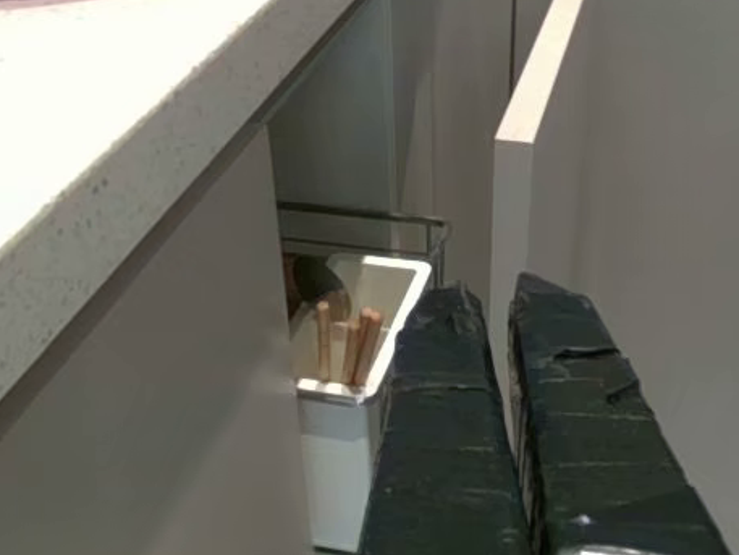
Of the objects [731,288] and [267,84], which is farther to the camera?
[731,288]

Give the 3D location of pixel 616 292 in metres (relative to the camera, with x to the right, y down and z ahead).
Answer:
(0.219, 0.014, 0.929)

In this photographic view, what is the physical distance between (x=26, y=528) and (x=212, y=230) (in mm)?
163

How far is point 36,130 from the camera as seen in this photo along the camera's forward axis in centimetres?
33.1

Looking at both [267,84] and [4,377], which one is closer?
[4,377]

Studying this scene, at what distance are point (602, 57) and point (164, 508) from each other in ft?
1.792

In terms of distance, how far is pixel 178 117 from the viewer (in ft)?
1.188

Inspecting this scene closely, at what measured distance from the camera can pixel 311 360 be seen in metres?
0.726

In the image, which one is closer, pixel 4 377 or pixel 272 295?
pixel 4 377

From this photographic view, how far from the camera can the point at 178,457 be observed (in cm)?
43.7

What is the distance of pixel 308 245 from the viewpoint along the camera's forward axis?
872mm

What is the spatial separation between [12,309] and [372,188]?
0.581 meters

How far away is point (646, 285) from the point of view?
3.015 ft

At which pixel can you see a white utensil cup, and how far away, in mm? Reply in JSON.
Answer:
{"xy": [342, 410], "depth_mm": 663}

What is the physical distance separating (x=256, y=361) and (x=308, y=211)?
13.98 inches

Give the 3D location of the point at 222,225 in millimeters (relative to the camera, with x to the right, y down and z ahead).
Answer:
(-63, -21, 461)

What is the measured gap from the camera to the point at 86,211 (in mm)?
313

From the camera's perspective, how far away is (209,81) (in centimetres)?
38.2
